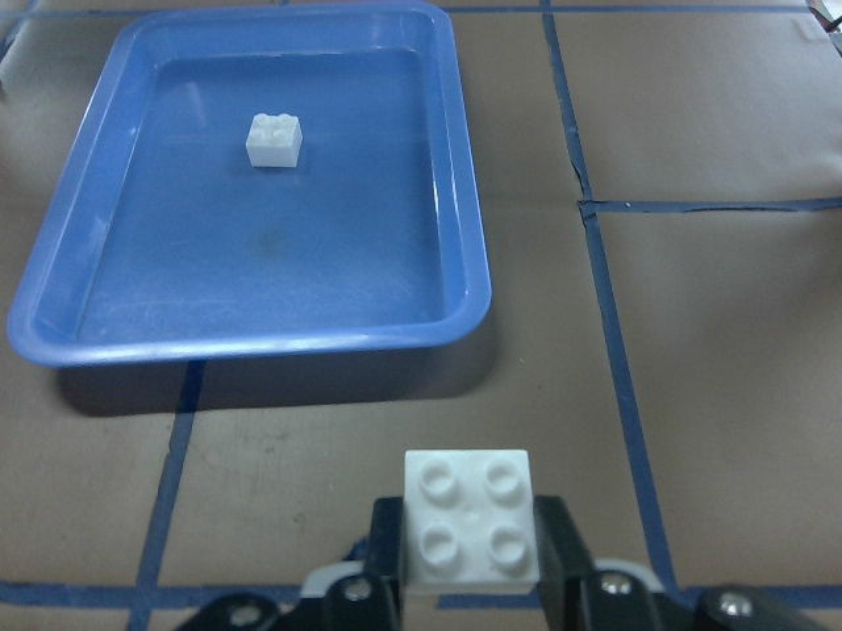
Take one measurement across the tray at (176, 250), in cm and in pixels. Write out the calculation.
Real span: about 26.2 cm
Edges: (56, 191), (473, 170)
Span in the image = sqrt((473 - 56)^2 + (191 - 170)^2) = 418 px
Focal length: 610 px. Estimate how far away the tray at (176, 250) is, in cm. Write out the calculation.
Depth = focal length * real span / span in the image = 610 * 26.2 / 418 = 38.2 cm
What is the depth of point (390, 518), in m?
0.144
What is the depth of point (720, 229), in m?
0.398
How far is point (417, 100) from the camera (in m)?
0.477
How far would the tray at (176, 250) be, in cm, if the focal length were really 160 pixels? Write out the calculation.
Depth = focal length * real span / span in the image = 160 * 26.2 / 418 = 10.0 cm
